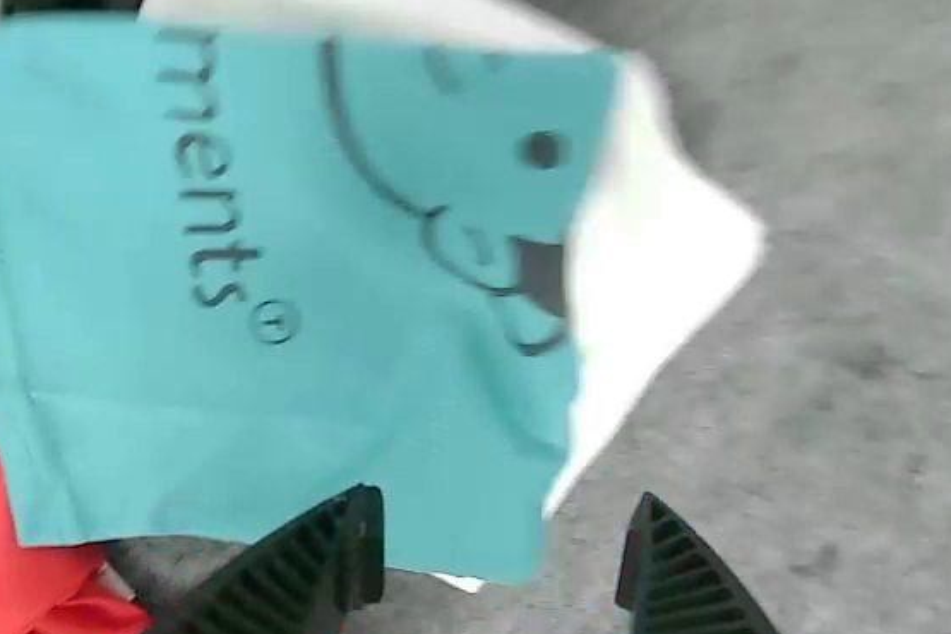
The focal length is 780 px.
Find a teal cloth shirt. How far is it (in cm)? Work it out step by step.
Location: (247, 271)
Opposite edges: (210, 534), (247, 35)
Size in pixels = √((247 - 210)² + (534 - 35)²) = 500 px
Physical size ≈ 13.2 cm
Distance from the camera = focal length × physical size / size in pixels = 780 × 13.2 / 500 = 20.6 cm
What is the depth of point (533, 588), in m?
0.266
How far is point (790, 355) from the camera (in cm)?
25.2
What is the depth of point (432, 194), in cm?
18.4
